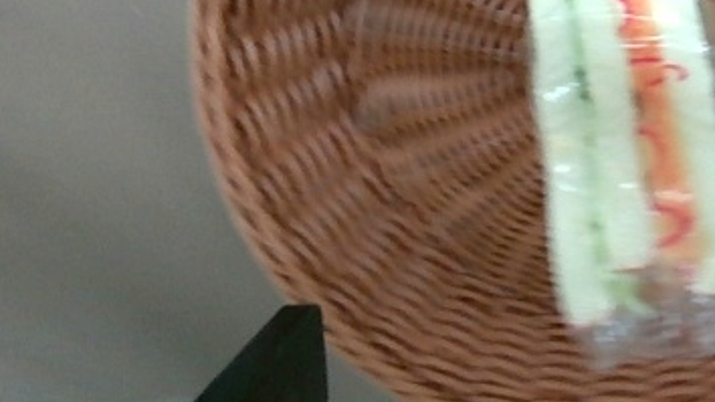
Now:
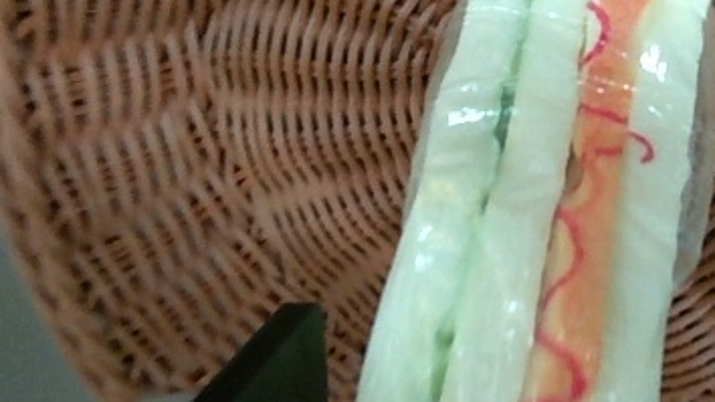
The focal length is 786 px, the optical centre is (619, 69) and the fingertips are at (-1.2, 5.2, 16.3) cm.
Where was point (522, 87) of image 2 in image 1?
[587, 62]
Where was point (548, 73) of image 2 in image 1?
[600, 47]
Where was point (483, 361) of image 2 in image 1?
[623, 229]
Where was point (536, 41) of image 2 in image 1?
[585, 30]
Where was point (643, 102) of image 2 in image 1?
[668, 43]
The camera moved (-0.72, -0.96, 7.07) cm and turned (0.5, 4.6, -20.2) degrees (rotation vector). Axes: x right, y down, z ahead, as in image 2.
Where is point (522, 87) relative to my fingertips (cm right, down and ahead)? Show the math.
Same point in image 1: (587, 62)
Lens distortion: small
With the camera's turn undone = (587, 62) rotated by (-0.5, -4.6, 20.2) degrees = (528, 47)
Disparity in y = 47 - 87 = -40 px
Pixels from centre = 47 - 69 = -22 px
Depth = (focal length × move down - pixels from centre × move ahead) / disparity = (786 × (-0.96) - (-22) × 7.07) / (-40) = (-754.56 - (-155.54)) / (-40) = -599.02 / (-40) = 15.0 cm
Right of the camera = (x - centre x) × depth / focal length = (522 - 619) × 15.0 / 786 = -1.9 cm
Down from the camera = (y - centre y) × depth / focal length = (87 - 69) × 15.0 / 786 = 0.3 cm
Offset = (right, down, depth) - fingertips = (-1.9, 0.3, 15.0) - (-1.2, 5.2, 16.3) = (-0.7, -4.9, -1.3) cm
Would the fingertips close on that exact spot? no
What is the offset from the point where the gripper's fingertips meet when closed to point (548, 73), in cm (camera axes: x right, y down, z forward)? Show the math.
Same point in image 1: (600, 47)
Lens distortion: small
With the camera's turn undone = (600, 47) rotated by (-0.5, -4.6, 20.2) degrees = (546, 37)
Disparity in y = 37 - 73 = -36 px
Pixels from centre = 37 - 69 = -32 px
Depth = (focal length × move down - pixels from centre × move ahead) / disparity = (786 × (-0.96) - (-32) × 7.07) / (-36) = (-754.56 - (-226.24)) / (-36) = -528.32 / (-36) = 14.7 cm
Right of the camera = (x - centre x) × depth / focal length = (548 - 619) × 14.7 / 786 = -1.3 cm
Down from the camera = (y - centre y) × depth / focal length = (73 - 69) × 14.7 / 786 = 0.1 cm
Offset = (right, down, depth) - fingertips = (-1.3, 0.1, 14.7) - (-1.2, 5.2, 16.3) = (-0.1, -5.1, -1.6) cm
Would the fingertips close on that exact spot? no
